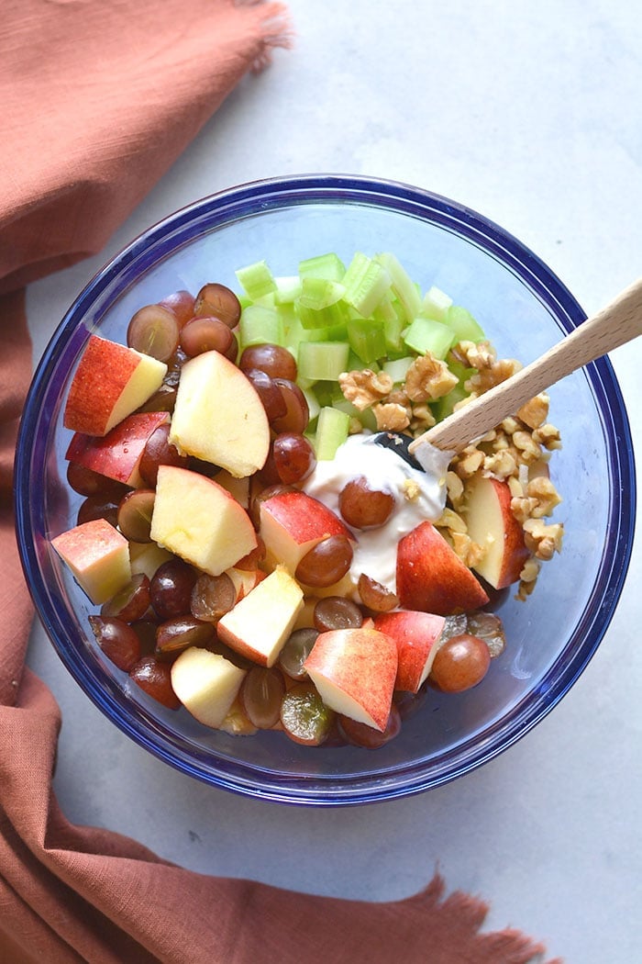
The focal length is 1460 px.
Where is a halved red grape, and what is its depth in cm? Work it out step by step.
Pixel: (160, 455)
Opposite edges: (148, 484), (169, 425)
Apparent span = sqrt((169 - 148)^2 + (484 - 425)^2) = 63 px
Actual span: about 2.4 cm
Depth = focal length * actual span / apparent span = 1460 * 2.4 / 63 = 55.6 cm
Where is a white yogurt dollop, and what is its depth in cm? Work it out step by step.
Pixel: (386, 479)
Opposite edges: (353, 435), (395, 589)
Apparent span = sqrt((395 - 353)^2 + (589 - 435)^2) = 160 px
Actual span: about 6.3 cm
Depth = focal length * actual span / apparent span = 1460 * 6.3 / 160 = 57.5 cm
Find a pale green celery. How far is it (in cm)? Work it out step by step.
Pixel: (402, 285)
Opposite edges: (384, 252), (416, 314)
Apparent span = sqrt((416 - 384)^2 + (314 - 252)^2) = 70 px
Actual span: about 2.9 cm
Depth = focal length * actual span / apparent span = 1460 * 2.9 / 70 = 60.5 cm
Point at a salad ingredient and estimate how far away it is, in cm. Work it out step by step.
Pixel: (219, 416)
Opposite edges: (193, 358), (248, 475)
Apparent span = sqrt((248 - 193)^2 + (475 - 358)^2) = 129 px
Actual span: about 4.9 cm
Depth = focal length * actual span / apparent span = 1460 * 4.9 / 129 = 55.5 cm
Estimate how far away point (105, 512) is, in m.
0.583
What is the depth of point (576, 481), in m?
0.624
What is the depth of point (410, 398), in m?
0.588
